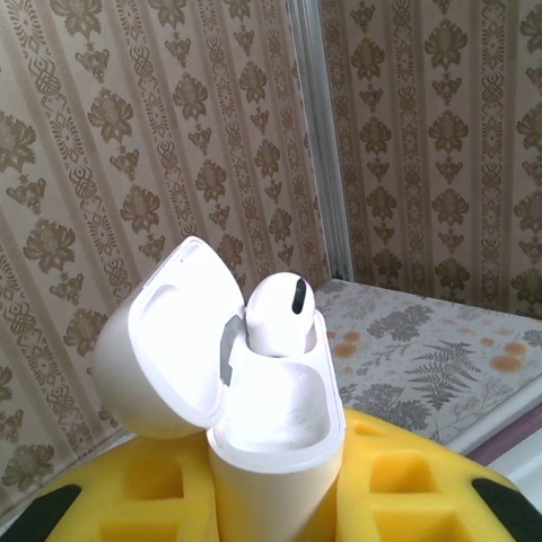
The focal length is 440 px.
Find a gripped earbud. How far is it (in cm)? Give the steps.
Pixel: (281, 304)
Opposite edges: (246, 314), (313, 314)
Size in the image = 313 - 246 = 67 px
Physical size ≈ 1.5 cm
Distance = focal length × physical size / size in the image = 440 × 1.5 / 67 = 9.9 cm
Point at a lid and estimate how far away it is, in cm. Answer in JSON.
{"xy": [156, 373], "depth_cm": 5.6}
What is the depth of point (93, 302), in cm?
63.2
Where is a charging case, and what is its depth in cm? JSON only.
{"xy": [178, 373], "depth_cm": 6.3}
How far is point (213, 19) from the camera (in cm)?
70.1
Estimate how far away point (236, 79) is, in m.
0.752
